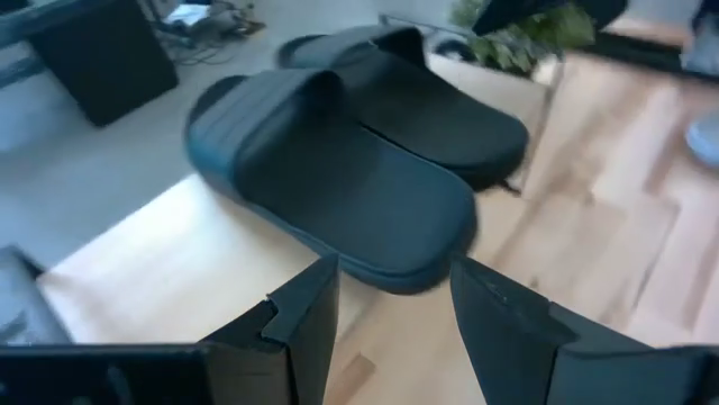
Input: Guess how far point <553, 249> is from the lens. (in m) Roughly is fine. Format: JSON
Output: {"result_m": 0.38}
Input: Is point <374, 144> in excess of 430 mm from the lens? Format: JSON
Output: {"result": false}
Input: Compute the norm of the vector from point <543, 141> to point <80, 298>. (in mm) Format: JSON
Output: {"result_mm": 518}
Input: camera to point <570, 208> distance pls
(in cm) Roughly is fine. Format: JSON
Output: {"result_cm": 41}
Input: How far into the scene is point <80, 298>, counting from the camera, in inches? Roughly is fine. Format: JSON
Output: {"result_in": 9}
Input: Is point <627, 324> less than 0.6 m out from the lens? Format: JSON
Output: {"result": true}
